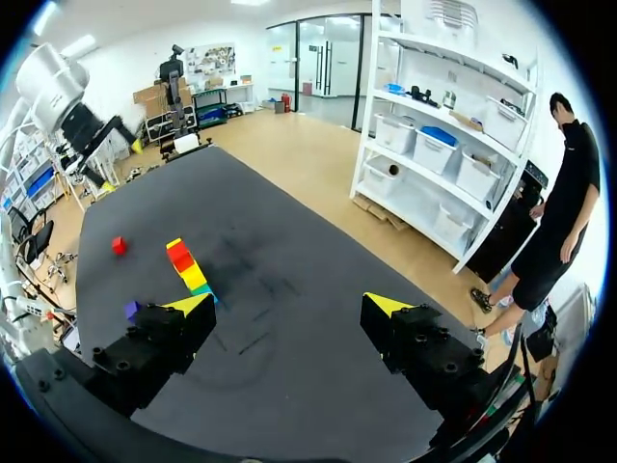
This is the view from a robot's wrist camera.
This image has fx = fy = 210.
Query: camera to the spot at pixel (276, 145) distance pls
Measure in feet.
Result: 8.2 feet
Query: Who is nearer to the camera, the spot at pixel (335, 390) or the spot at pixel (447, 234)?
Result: the spot at pixel (335, 390)
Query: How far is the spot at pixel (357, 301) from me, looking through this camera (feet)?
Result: 1.1 feet
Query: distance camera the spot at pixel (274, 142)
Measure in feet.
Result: 8.4 feet
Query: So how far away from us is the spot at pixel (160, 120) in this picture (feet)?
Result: 7.1 feet
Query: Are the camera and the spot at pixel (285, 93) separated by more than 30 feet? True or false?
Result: false
